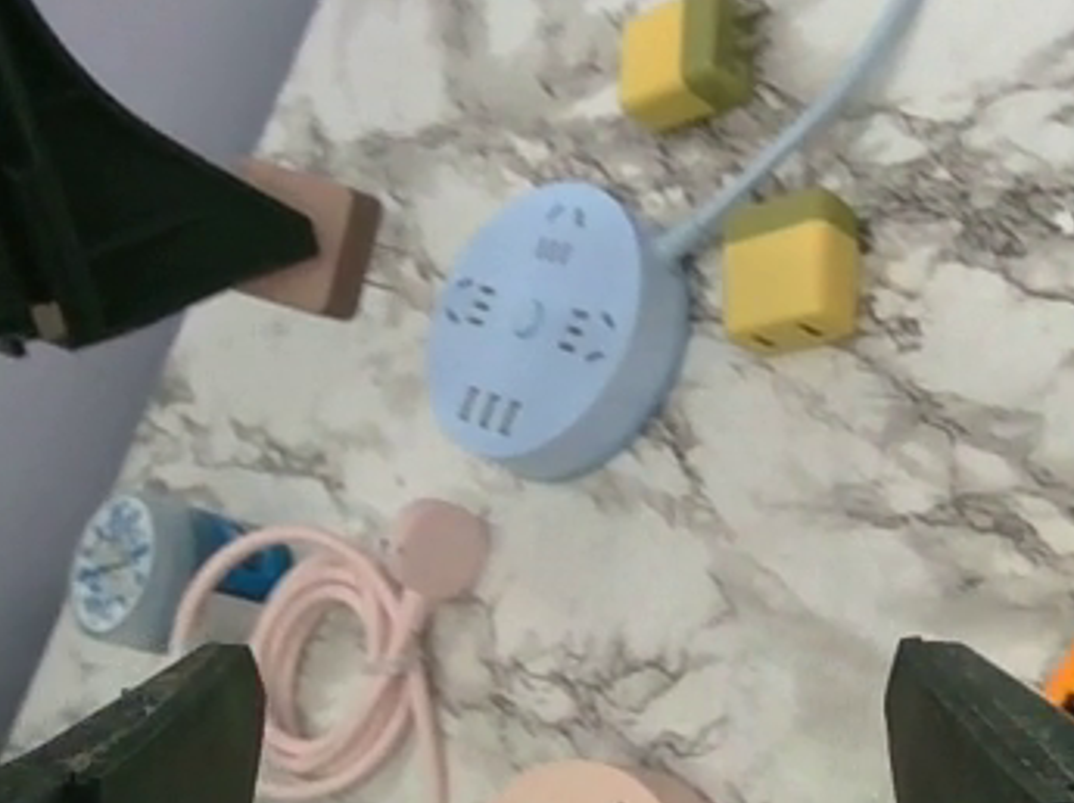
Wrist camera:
**Which side of the round blue power strip, left or right from the camera's view, is nearer to the yellow plug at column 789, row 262 for a hand to reach in?**
Right.

**If a push sent the yellow plug sliding away from the round blue power strip, which direction would it head from the camera's viewpoint, left or right?**
Right.

**To describe the yellow plug compared to the round blue power strip in real life, which word is accurate, smaller or bigger?**
Smaller.

